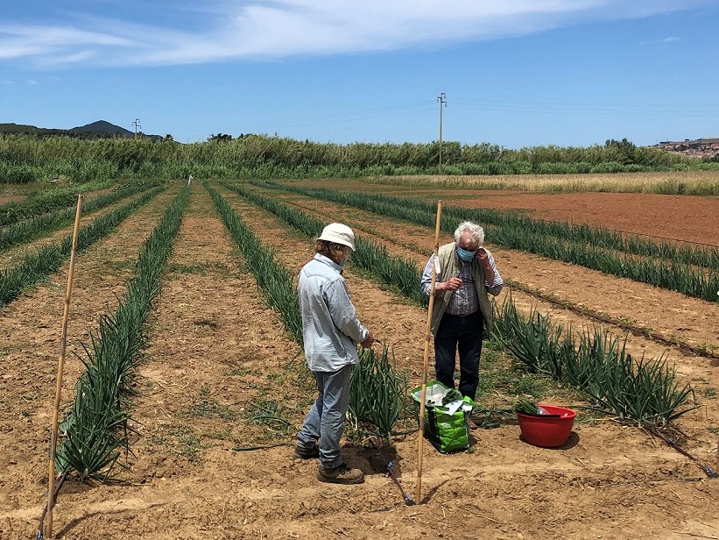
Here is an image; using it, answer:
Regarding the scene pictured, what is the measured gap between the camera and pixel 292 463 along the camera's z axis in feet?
13.1

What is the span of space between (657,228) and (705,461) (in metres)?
14.5

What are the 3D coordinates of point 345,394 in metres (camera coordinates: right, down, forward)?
(-0.08, 0.68, 3.70)

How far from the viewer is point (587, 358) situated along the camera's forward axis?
5.01m

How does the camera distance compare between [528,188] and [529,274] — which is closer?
[529,274]

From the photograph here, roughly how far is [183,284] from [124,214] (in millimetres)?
10498

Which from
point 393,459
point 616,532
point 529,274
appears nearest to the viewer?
point 616,532

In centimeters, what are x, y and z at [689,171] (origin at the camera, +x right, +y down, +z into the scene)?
(2795, -834, 5745)

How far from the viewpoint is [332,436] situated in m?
3.65

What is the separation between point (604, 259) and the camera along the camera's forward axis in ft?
34.6

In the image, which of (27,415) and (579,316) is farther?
(579,316)

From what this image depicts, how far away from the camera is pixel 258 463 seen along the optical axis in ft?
13.1

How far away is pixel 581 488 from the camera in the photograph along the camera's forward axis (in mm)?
3703

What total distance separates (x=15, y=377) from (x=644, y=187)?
105 ft

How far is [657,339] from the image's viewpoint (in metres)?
6.66

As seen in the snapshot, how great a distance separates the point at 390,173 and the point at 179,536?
5878 cm

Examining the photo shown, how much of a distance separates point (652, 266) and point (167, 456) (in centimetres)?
767

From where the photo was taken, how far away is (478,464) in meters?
4.01

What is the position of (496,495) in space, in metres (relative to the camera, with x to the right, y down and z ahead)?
(0.73, 1.20, 3.62)

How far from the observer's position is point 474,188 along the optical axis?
133 ft

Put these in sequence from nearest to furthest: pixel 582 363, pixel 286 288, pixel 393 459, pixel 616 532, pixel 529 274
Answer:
pixel 616 532
pixel 393 459
pixel 582 363
pixel 286 288
pixel 529 274

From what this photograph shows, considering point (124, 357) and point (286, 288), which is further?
point (286, 288)

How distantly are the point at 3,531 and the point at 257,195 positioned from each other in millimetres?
23984
